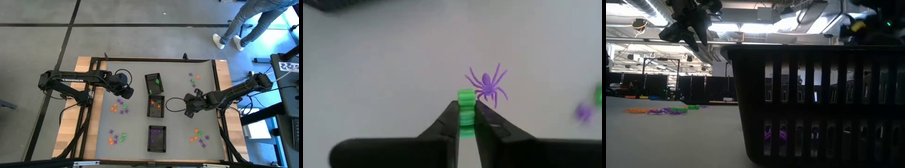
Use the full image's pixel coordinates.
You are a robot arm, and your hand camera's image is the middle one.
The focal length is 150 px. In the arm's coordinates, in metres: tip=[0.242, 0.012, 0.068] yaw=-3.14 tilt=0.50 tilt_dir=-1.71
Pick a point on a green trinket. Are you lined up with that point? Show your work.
Green trinket: pixel (466, 108)
Spot straight below the gripper: (467, 109)
Error right in the image ≈ -0.002 m
Error up in the image ≈ 0.001 m
Image right, in the arm's axes = (cos(yaw), sin(yaw)) = (cos(-3.14), sin(-3.14)) = (-1.000, -0.002)
Image up, in the arm's axes = (-sin(yaw), cos(yaw)) = (0.002, -1.000)
Move = error right · image right + error up · image up = -0.002 · (-1.000, -0.002) + 0.001 · (0.002, -1.000) = (0.002, -0.001) m
New position = tip + move = (0.242, 0.012) + (0.002, -0.001) = (0.244, 0.011) m
Length of the move = √(0.002² + (-0.001)²) = 0.002 m
Lined up (within 0.02 m)? 0.002 < 0.02, so yes
